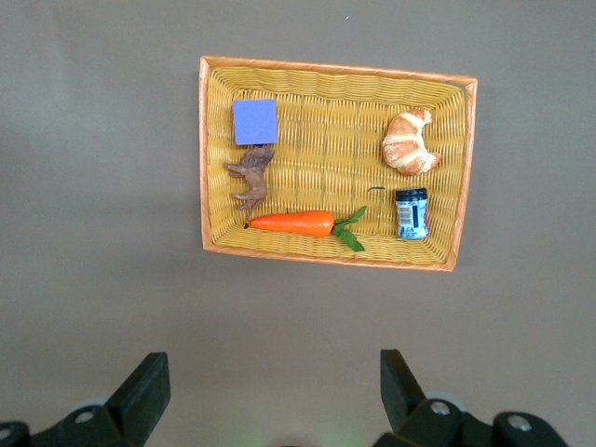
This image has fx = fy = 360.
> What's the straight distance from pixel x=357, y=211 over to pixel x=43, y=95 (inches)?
roughly 21.3 in
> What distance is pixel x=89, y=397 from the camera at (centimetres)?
roughly 66.8 cm
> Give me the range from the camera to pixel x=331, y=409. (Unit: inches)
roughly 26.2 in
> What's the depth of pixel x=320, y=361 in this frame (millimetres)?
roughly 648 mm
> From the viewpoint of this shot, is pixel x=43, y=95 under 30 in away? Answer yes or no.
yes
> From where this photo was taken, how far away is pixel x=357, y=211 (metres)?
roughly 0.585 m
